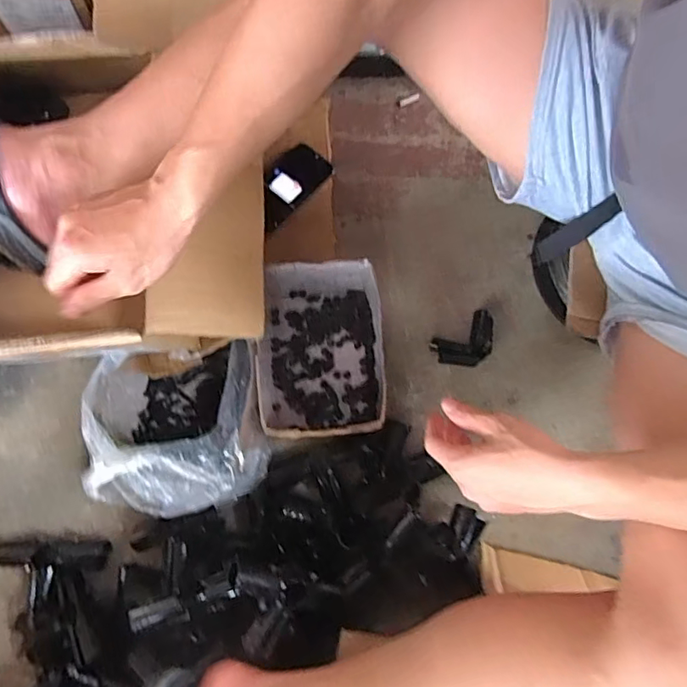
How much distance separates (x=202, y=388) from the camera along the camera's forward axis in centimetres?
69.1

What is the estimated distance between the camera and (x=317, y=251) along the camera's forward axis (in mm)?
737

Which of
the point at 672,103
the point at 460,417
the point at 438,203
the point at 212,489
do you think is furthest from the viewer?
the point at 438,203

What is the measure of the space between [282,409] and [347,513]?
0.159 meters

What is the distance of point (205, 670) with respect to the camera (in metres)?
0.499

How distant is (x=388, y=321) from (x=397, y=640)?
15.28 inches

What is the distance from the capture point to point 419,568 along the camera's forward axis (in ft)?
1.923

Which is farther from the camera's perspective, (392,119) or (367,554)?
(392,119)

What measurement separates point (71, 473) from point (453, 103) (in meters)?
0.633

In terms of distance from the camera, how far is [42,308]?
0.654 m

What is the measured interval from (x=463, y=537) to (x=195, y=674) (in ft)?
1.019

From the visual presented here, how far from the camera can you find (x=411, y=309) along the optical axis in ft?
2.391

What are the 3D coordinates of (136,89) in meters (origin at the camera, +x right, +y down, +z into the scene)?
(-0.196, -0.241, 0.501)

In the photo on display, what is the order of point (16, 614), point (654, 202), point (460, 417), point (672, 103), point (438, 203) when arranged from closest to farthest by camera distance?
point (672, 103) < point (654, 202) < point (460, 417) < point (16, 614) < point (438, 203)

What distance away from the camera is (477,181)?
776 mm

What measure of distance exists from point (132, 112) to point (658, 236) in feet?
1.558

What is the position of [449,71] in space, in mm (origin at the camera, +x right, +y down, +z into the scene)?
(105, -268, 521)

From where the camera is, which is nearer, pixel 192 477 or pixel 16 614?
pixel 192 477

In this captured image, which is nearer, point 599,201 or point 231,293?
point 599,201

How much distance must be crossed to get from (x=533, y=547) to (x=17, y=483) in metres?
0.664

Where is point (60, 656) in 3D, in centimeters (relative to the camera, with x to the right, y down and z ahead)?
(-30.8, 34.1, 57.6)

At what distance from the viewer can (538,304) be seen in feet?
2.416

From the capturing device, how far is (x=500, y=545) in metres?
0.668
